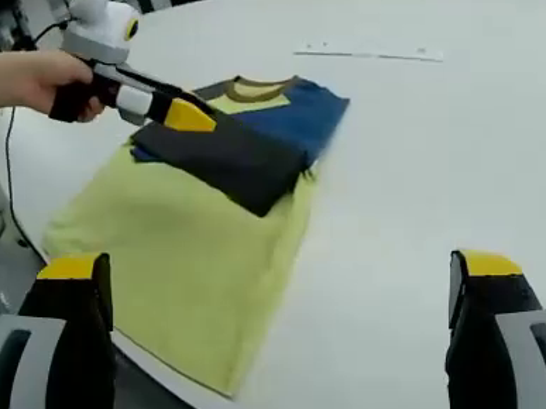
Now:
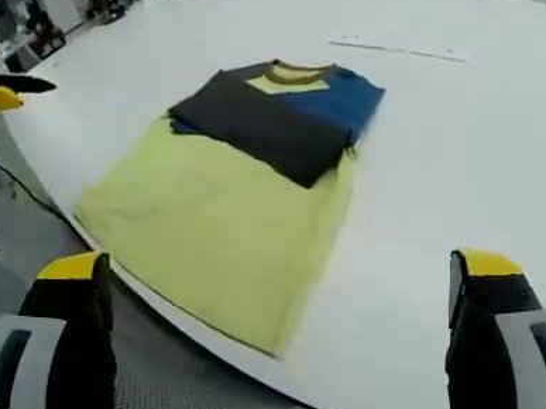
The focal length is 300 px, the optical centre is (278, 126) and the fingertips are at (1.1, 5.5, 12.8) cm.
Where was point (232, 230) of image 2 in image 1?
[184, 263]
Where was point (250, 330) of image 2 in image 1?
[202, 368]
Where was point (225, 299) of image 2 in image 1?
[178, 335]
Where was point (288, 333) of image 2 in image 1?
[240, 371]
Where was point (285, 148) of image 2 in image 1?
[240, 173]
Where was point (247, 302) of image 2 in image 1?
[199, 338]
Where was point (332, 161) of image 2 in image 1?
[287, 186]
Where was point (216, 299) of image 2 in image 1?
[169, 335]
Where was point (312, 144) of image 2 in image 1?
[268, 167]
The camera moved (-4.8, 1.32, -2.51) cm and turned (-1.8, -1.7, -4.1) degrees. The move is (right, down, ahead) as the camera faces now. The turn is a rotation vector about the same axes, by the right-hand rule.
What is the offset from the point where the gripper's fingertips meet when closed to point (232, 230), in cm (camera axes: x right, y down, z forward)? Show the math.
Match in image 1: (184, 263)
Lens distortion: too large to triangulate
Depth by eye: about 30.6 cm
Right of the camera: about -5.0 cm
Down from the camera: about 11.2 cm
Offset = (right, down, depth) - fingertips = (-5.0, 11.2, 30.6) - (1.1, 5.5, 12.8) = (-6.1, 5.7, 17.8) cm
If I closed now, would that point be between the fingertips? no
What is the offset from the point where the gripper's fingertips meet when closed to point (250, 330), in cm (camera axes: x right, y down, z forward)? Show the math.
Match in image 1: (202, 368)
Lens distortion: too large to triangulate
Depth by eye: about 21.6 cm
Right of the camera: about -2.5 cm
Down from the camera: about 17.8 cm
Offset = (right, down, depth) - fingertips = (-2.5, 17.8, 21.6) - (1.1, 5.5, 12.8) = (-3.6, 12.3, 8.8) cm
If I closed now, would that point be between the fingertips? no
